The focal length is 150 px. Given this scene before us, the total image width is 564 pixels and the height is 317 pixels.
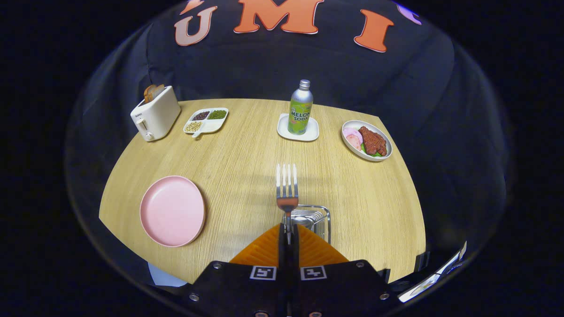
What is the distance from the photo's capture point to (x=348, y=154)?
437mm

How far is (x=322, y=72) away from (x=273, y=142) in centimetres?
44.3

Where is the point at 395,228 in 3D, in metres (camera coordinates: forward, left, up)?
(0.272, -0.286, -0.201)

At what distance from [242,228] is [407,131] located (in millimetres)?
1015

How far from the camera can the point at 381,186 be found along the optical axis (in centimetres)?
35.9

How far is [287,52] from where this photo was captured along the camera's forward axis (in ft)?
1.633

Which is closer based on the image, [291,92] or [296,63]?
[296,63]

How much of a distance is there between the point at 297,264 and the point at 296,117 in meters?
0.415

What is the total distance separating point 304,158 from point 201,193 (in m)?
0.289

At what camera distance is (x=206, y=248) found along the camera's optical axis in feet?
0.795

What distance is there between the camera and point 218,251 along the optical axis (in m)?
0.242

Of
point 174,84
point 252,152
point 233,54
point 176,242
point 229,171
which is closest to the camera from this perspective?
point 176,242

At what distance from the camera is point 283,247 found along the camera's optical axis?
9.7 cm

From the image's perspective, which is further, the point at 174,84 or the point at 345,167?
the point at 174,84

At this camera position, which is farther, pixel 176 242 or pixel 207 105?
pixel 207 105

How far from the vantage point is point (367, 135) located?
0.468m

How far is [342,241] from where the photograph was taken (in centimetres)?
26.3

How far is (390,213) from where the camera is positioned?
30.0cm

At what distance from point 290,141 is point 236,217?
289mm

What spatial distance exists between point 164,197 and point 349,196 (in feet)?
1.551

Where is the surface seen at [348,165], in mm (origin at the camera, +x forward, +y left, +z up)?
(407, -188, -21)

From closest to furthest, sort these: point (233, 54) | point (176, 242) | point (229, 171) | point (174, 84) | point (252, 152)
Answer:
point (176, 242) < point (229, 171) < point (252, 152) < point (233, 54) < point (174, 84)

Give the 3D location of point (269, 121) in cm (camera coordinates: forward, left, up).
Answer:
(52.7, 4.4, 14.9)
